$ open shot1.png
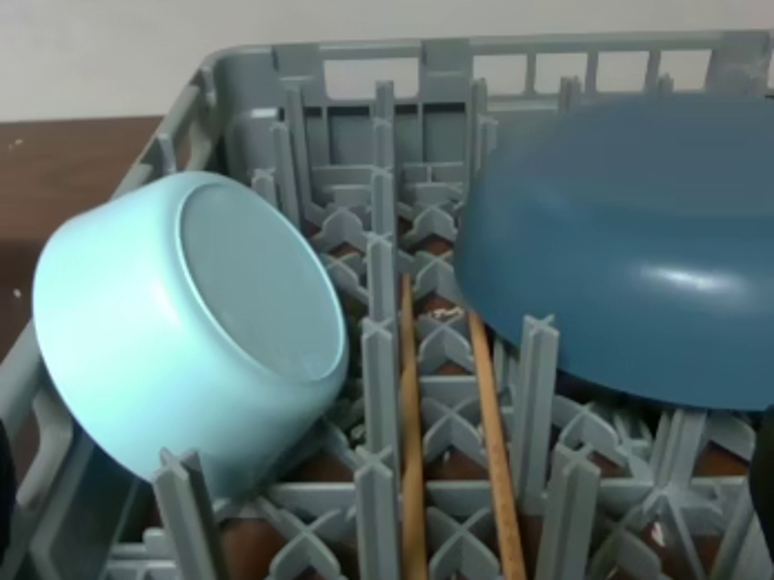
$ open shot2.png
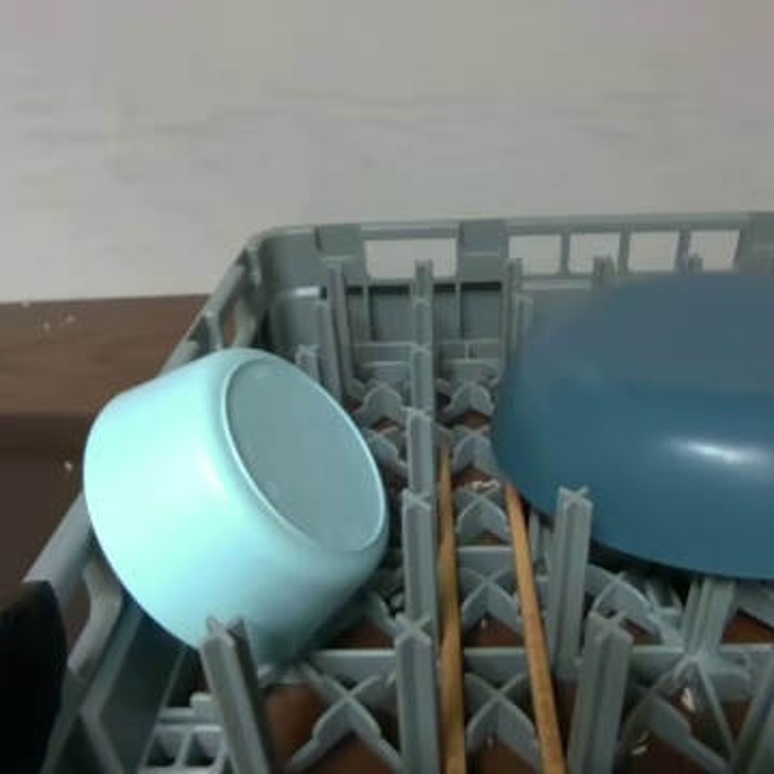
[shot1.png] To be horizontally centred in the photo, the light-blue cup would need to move right.
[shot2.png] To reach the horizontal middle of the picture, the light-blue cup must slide right.
